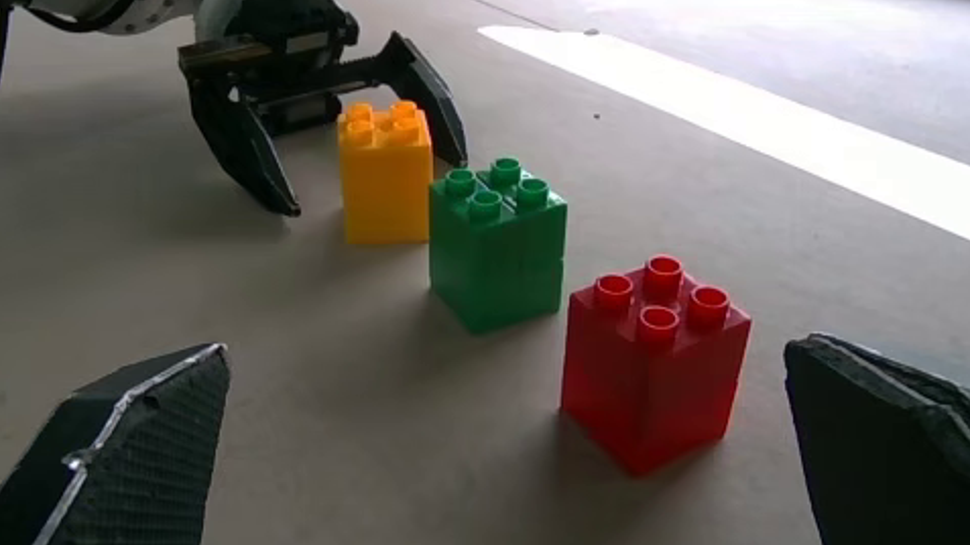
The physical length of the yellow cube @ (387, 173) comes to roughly 46 millimeters.
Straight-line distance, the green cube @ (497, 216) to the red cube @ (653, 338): 68 millimeters.
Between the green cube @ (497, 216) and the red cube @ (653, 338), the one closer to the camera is the red cube.
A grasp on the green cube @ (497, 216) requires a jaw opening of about 41 millimeters.
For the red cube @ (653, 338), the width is 40 millimeters.
